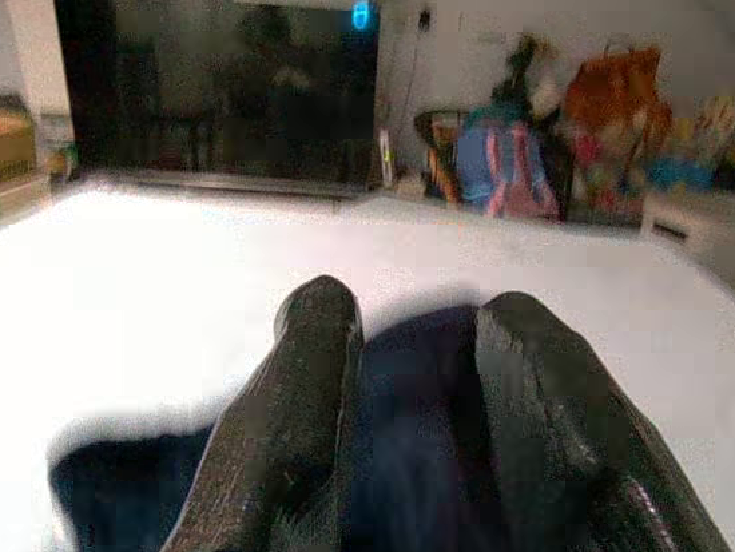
Measured in 3D, the distance from pixel [36, 404] to pixel [296, 417] is 30 centimeters.
Pixel [549, 332] and pixel [39, 415] sit about 30 centimeters from each other.
The straight-line distance between pixel [146, 340] and pixel [545, 435] is 34 centimeters.
From where the picture was taken, pixel [549, 332] is about 8 centimeters away.
The z-distance from the camera to pixel [545, 435] is 7 centimeters.
Pixel [296, 417] sits 6 centimeters from the camera.
Between pixel [36, 404] and pixel [146, 340], the one that comes first in depth is pixel [36, 404].
